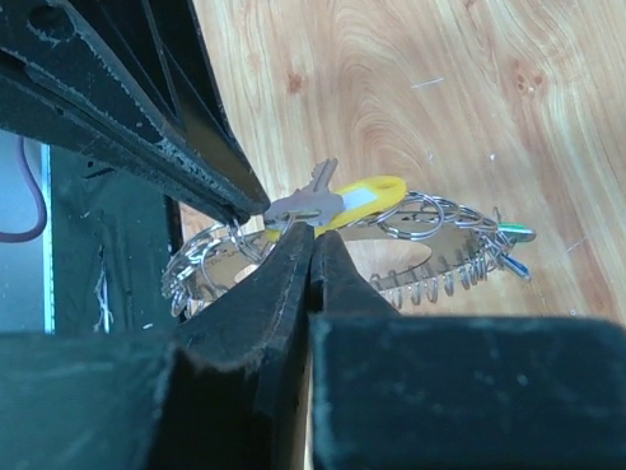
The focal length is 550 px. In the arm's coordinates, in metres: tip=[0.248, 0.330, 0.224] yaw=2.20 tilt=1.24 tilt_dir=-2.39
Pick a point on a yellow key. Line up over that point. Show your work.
Yellow key: pixel (369, 194)
Spot straight below the gripper: (444, 307)
Gap right in the image ≈ 0.009 m, after correcting for the viewing angle (in raw pixels, the point is left of the landing spot)
Gap up in the image ≈ 0.019 m
Image right, in the arm's axes = (cos(yaw), sin(yaw)) = (cos(2.20), sin(2.20)) = (-0.589, 0.808)
Image up, in the arm's axes = (-sin(yaw), cos(yaw)) = (-0.808, -0.589)
Move = gap right · image right + gap up · image up = 0.009 · (-0.589, 0.808) + 0.019 · (-0.808, -0.589) = (-0.021, -0.004) m
New position = tip + move = (0.248, 0.330) + (-0.021, -0.004) = (0.227, 0.326) m
Distance to move = √((-0.021)² + (-0.004)²) = 0.021 m
Lined up already (within 0.02 m)? 0.021 ≥ 0.02, so no
